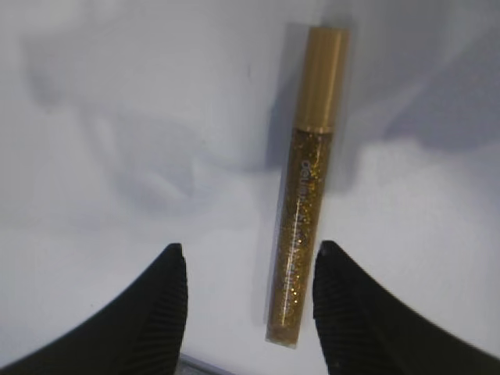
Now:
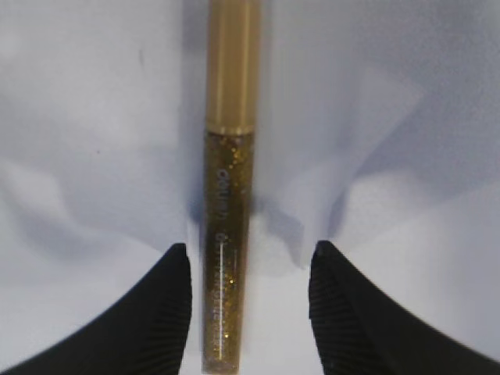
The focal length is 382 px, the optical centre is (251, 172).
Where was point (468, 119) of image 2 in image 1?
out of view
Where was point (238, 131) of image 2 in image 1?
[321, 130]
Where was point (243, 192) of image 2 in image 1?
[320, 180]
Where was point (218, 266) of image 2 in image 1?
[292, 242]
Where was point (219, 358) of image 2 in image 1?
[283, 326]
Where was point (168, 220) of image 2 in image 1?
[252, 202]
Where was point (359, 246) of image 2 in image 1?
[414, 237]
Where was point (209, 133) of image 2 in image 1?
[298, 131]
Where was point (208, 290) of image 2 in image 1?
[282, 262]
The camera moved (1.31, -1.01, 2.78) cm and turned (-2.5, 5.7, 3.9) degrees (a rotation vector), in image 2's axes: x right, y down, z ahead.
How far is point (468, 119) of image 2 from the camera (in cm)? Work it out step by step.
Same point in image 1: out of view, so can't triangulate
Depth ≈ 10.7 cm
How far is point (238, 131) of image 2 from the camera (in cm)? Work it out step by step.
Same point in image 1: (321, 130)
Lens distortion: small
With the camera's turn undone = (321, 130) rotated by (2.5, -5.7, -3.9) degrees = (279, 110)
Shift in x = 279 − 238 = 41 px
Pixels from centre = 279 − 251 = 28 px
Depth = (focal length × move right − pixels from centre × move ahead) / shift = (382 × 1.31 − 28 × 2.78) / 41 = (500.42 − 77.84) / 41 = 422.58 / 41 = 10.3 cm
